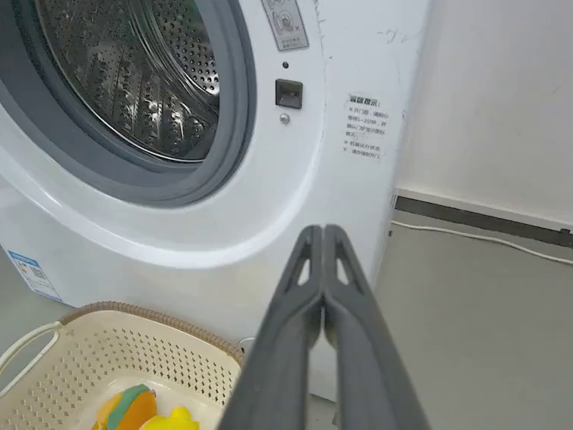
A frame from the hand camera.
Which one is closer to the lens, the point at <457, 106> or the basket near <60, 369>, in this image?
basket near <60, 369>
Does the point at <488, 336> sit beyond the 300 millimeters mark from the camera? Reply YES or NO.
YES.
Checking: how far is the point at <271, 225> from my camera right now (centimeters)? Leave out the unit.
38.6
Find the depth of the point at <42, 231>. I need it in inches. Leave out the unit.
21.8
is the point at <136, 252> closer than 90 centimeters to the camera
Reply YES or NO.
YES.
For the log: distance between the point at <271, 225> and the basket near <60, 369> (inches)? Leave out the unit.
15.4
